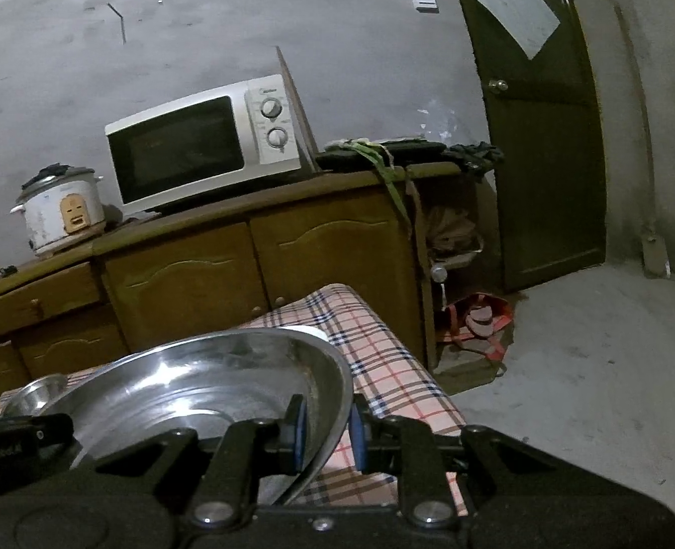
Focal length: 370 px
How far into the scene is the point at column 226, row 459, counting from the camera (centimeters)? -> around 7.0 centimetres
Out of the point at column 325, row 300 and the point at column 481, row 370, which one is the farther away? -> the point at column 481, row 370
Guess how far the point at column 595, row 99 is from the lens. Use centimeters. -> around 149.4 centimetres
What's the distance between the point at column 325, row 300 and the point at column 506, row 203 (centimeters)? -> around 109.3 centimetres
